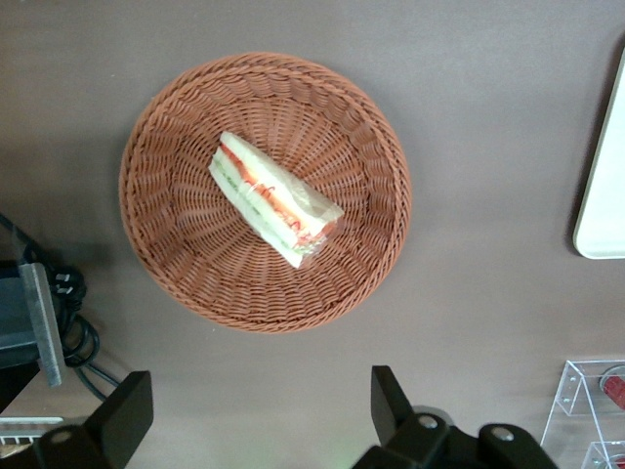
**Question:** Set the gripper width for the sandwich: how wide is it? I need it in cm. Return JSON.
**Answer:** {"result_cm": 6.2}

**Question:** Set the gripper width for the basket: how wide is it? I need it in cm. Return JSON.
**Answer:** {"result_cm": 29.3}

**Question:** How long is the sandwich physically? I need it in cm. Return JSON.
**Answer:** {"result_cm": 14.2}

**Question:** Please compute the straight-line distance between the sandwich seen at (274,200) and the basket seen at (157,128). I need it in cm. Return JSON.
**Answer:** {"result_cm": 13.2}

